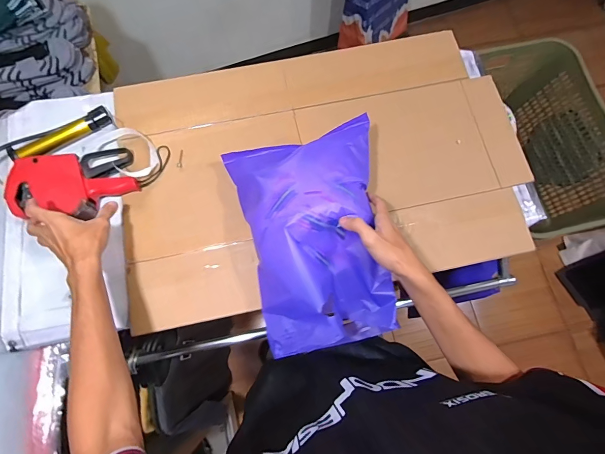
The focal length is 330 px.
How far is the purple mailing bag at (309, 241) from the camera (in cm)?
53.5
